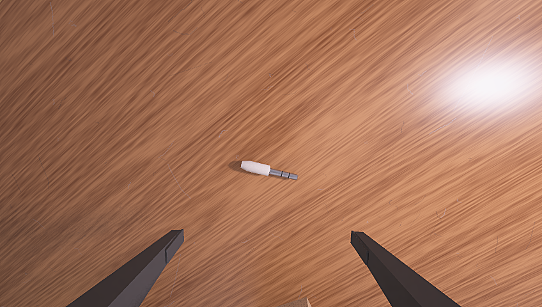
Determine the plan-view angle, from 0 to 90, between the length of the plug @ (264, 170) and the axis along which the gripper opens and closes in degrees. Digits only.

13

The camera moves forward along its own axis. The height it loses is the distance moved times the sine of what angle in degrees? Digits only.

75

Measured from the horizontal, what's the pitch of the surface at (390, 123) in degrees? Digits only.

0

